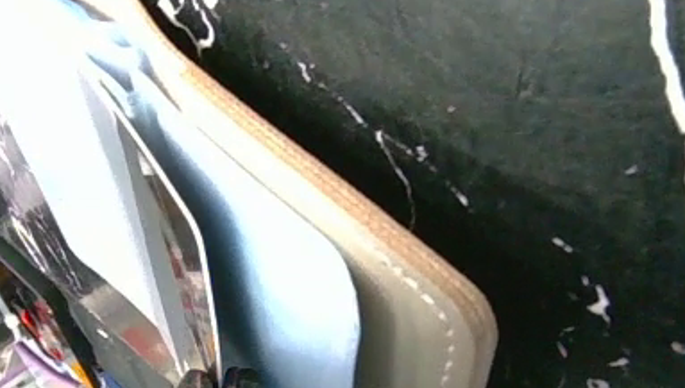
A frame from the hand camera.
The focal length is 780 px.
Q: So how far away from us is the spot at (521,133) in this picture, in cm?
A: Looks like 8.0 cm.
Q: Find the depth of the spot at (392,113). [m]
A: The spot at (392,113) sits about 0.093 m away.
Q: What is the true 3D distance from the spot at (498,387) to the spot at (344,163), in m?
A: They're about 0.037 m apart.
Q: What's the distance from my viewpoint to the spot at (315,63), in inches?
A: Maybe 3.9 in.
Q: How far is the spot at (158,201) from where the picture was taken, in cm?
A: The camera is 13.2 cm from the spot at (158,201).
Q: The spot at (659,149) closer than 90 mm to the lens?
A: yes
